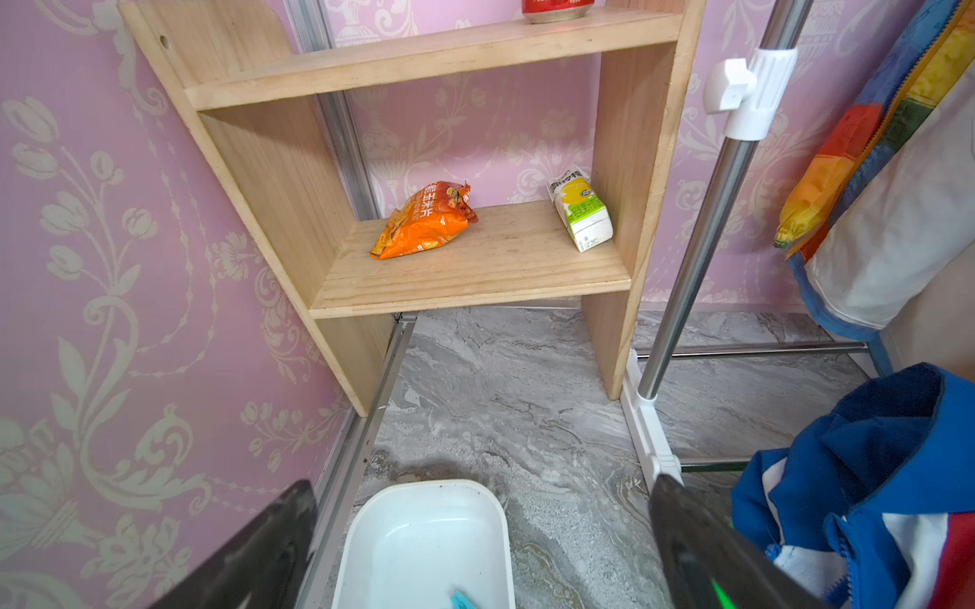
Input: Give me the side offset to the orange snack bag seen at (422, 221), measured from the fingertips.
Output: Laterally, the orange snack bag seen at (422, 221) lies away from the gripper tips by 76 millimetres left.
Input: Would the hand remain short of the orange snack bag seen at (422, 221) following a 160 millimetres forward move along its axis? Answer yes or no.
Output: Yes.
